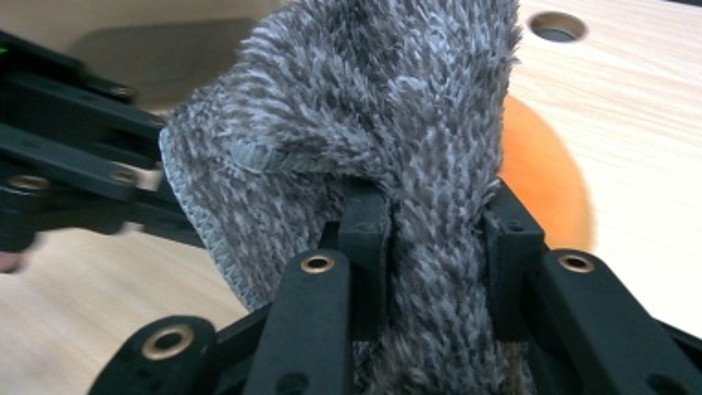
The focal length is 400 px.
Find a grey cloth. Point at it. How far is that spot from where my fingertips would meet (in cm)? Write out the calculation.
Where the fingertips would meet: pixel (420, 205), depth ≈ 11.2 cm
Grey cloth: pixel (405, 92), depth ≈ 8.6 cm
Ahead = object depth − fingertip depth = 8.6 − 11.2 = -2.6 cm
Right of the fingertips ≈ -0.5 cm
Down from the fingertips ≈ -2.6 cm
Total distance = √(ahead² + right² + down²) = √((-2.6)² + (-0.5)² + (-2.6)²) = 3.7 cm
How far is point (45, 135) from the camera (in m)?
0.14
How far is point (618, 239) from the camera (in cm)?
22.3
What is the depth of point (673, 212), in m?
0.23
